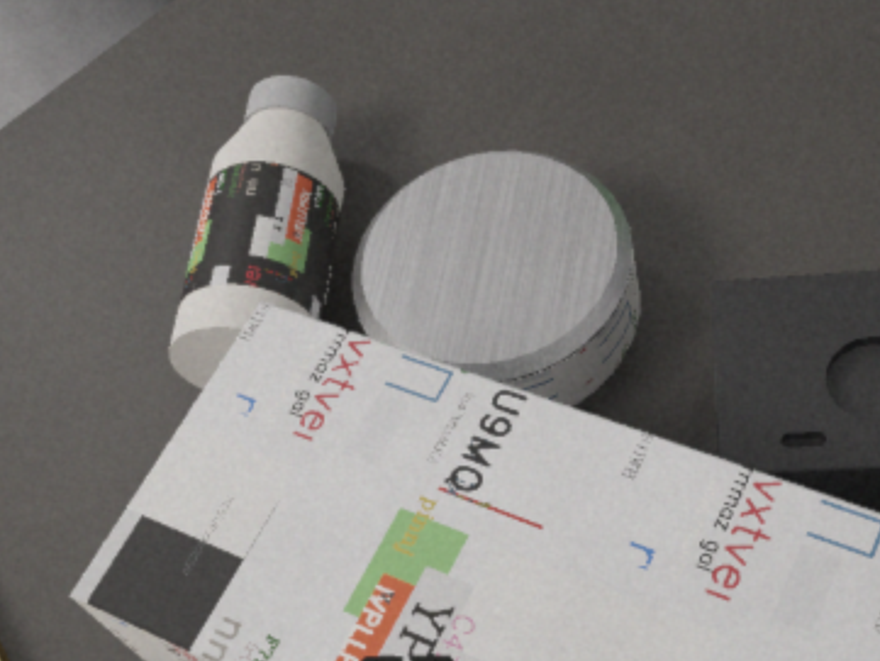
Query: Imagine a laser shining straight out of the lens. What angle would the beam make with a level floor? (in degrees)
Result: ~54 degrees
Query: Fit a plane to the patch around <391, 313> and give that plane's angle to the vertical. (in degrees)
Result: ~89 degrees
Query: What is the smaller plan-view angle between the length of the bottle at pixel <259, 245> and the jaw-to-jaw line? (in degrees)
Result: ~84 degrees
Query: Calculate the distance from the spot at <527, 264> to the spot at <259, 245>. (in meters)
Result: ~0.08 metres
